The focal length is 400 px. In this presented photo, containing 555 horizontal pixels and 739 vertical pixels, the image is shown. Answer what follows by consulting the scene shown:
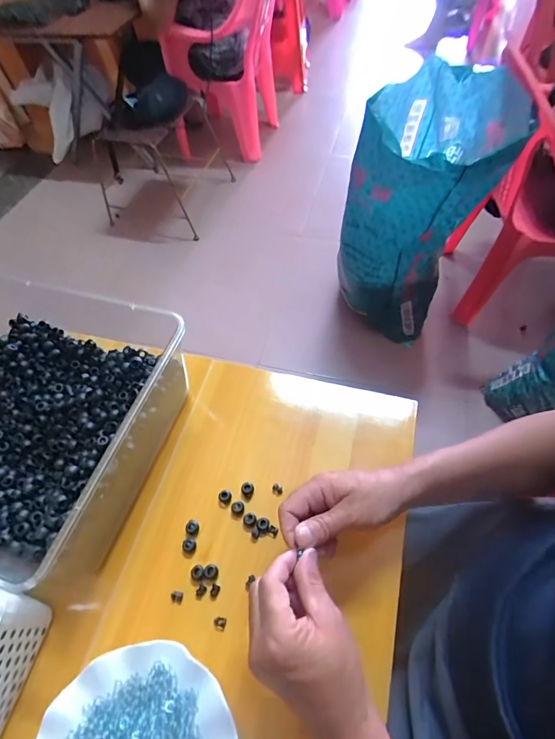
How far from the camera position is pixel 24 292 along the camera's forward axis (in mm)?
1446

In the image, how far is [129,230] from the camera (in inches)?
62.40

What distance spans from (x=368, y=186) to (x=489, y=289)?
1.668 feet

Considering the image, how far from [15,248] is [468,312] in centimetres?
154.5

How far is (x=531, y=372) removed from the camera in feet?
3.149

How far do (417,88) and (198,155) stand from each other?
1.090 metres

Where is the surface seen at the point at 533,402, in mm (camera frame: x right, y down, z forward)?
(625, 80, 967)

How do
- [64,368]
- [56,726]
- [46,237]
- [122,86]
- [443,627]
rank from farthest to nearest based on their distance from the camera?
1. [122,86]
2. [46,237]
3. [64,368]
4. [443,627]
5. [56,726]

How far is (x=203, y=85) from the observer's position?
1624 millimetres

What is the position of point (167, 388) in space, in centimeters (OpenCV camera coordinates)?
(-13.3, 2.3, 48.2)

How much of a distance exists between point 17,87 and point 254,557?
6.936 feet

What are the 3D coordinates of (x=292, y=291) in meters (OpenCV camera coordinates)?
(0.064, -0.330, 1.665)

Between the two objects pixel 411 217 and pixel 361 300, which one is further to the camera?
pixel 361 300

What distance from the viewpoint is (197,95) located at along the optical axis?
65.97 inches

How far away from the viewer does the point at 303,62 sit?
2.142 meters

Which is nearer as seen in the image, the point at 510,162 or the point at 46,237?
the point at 510,162

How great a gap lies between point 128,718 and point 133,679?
2.9cm

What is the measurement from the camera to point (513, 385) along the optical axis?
3.279 feet

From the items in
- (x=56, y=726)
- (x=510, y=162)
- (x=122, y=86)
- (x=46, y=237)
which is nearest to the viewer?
(x=56, y=726)

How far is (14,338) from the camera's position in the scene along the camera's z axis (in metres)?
0.539

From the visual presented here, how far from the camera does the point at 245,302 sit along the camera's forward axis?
1.746m

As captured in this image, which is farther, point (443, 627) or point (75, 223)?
point (75, 223)

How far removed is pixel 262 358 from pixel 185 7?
131.7cm
